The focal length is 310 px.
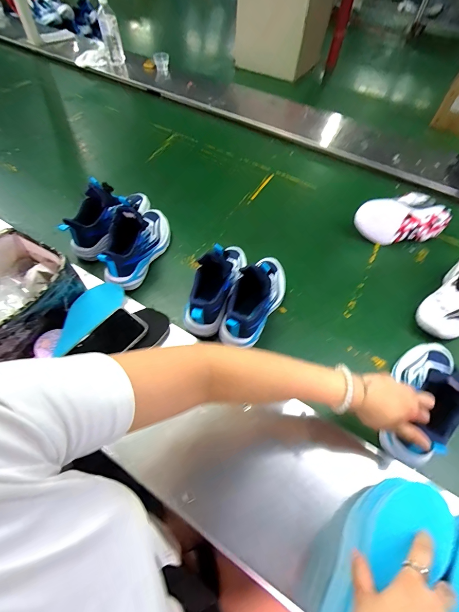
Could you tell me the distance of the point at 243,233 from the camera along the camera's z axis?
79.3 centimetres

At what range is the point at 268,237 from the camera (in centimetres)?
80.8

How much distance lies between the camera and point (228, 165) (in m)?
0.985

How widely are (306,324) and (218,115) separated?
2.670 ft

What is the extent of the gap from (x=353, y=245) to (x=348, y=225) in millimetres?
75

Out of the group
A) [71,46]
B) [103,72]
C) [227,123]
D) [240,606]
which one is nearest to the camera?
[240,606]

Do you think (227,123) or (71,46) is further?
(71,46)

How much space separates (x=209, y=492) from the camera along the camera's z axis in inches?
19.72

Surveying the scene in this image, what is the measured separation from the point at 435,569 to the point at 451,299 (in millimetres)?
474

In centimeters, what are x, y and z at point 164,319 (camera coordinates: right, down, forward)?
(-12.6, 2.6, 59.3)

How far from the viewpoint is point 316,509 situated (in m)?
0.447

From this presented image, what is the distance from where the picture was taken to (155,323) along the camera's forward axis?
0.589 metres

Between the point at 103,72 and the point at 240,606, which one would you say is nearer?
the point at 240,606

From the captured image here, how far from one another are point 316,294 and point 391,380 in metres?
0.284

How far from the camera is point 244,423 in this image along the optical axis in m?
0.510

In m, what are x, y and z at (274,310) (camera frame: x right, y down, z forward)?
(0.097, 0.009, 0.658)

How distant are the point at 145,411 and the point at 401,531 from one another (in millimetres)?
315

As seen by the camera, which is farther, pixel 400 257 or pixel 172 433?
pixel 400 257

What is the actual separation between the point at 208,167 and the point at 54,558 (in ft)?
3.401

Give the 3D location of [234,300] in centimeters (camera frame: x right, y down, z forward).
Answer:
(0.9, -1.0, 59.2)

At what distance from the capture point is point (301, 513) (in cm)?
44.6

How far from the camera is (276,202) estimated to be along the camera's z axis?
87.2cm

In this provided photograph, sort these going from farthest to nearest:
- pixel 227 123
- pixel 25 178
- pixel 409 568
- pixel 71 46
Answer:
pixel 71 46
pixel 227 123
pixel 25 178
pixel 409 568
